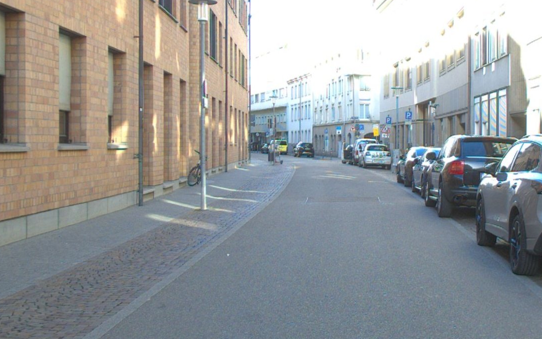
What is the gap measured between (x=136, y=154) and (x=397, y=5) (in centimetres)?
4304

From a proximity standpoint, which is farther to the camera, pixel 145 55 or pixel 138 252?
pixel 145 55

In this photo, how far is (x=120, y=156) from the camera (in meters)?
18.6

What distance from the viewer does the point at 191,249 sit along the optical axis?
39.0 ft

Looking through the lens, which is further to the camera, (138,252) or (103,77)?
(103,77)

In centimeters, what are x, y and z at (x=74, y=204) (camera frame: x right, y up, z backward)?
(-367, -63, -1555)

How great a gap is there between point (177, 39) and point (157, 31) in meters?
3.30

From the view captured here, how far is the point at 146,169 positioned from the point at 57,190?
303 inches

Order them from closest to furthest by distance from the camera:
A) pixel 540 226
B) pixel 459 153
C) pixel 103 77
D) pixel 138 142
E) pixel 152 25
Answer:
1. pixel 540 226
2. pixel 459 153
3. pixel 103 77
4. pixel 138 142
5. pixel 152 25

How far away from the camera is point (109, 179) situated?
17.7m

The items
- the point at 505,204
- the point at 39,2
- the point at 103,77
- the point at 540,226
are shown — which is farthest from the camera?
the point at 103,77

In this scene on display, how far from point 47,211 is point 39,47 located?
2.66 meters

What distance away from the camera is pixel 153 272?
394 inches

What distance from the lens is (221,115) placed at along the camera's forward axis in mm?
41656

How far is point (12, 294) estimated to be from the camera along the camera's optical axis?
29.3 ft

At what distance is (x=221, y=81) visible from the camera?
41.0 m

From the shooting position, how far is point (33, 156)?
13.6 m

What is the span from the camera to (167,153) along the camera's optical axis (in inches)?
996

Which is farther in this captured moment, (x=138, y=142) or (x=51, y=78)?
(x=138, y=142)

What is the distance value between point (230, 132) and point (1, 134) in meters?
32.2

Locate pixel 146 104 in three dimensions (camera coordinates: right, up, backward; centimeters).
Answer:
(-336, 168, -2215)

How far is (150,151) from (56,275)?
1226cm

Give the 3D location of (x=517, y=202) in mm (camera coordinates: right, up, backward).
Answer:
(3062, -400, -9853)
